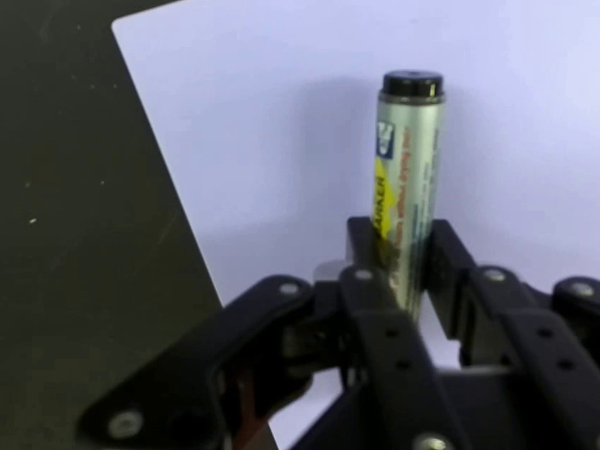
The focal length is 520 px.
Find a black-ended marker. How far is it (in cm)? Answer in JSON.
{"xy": [408, 165], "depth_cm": 14.6}
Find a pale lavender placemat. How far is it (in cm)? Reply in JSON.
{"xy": [569, 151], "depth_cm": 18.7}
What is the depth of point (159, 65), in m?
0.162
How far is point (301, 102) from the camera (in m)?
0.171
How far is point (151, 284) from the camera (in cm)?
19.4
